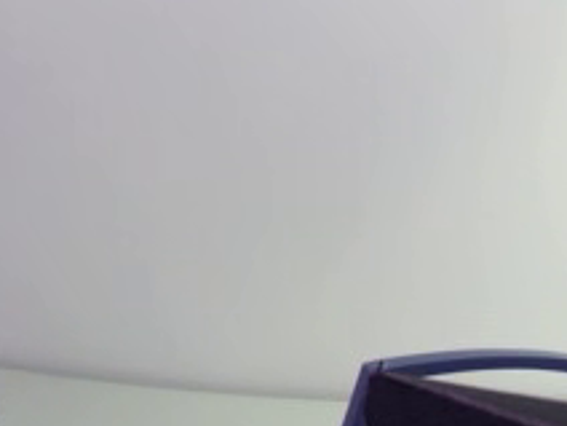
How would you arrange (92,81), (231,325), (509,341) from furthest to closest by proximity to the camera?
1. (509,341)
2. (231,325)
3. (92,81)

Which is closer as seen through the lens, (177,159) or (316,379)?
(177,159)

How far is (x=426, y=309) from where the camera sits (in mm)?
853

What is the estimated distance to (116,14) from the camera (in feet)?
2.423

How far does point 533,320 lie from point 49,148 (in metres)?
0.753

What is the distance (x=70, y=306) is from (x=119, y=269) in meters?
0.085

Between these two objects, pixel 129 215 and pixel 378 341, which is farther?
pixel 378 341

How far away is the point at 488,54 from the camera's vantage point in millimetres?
825

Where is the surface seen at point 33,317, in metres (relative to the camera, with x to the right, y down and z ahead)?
(-0.337, 0.143, 0.766)

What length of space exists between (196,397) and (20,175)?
0.378 metres

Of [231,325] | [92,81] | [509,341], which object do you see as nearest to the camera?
[92,81]

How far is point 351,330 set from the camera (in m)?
0.839

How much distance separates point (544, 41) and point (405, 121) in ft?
0.884

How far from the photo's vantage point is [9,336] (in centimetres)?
76.4

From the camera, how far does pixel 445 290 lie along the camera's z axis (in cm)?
85.4

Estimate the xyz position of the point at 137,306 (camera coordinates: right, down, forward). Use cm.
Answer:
(-19.3, 12.6, 78.7)

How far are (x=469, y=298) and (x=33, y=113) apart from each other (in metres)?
0.663

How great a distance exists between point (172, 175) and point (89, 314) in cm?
21.9

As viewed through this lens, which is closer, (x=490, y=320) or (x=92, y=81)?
(x=92, y=81)

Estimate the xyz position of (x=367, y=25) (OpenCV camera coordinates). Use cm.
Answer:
(12.0, -25.2, 79.4)

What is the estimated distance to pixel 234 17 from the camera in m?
0.764

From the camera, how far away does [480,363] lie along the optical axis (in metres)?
0.349

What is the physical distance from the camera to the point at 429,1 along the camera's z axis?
2.635 ft
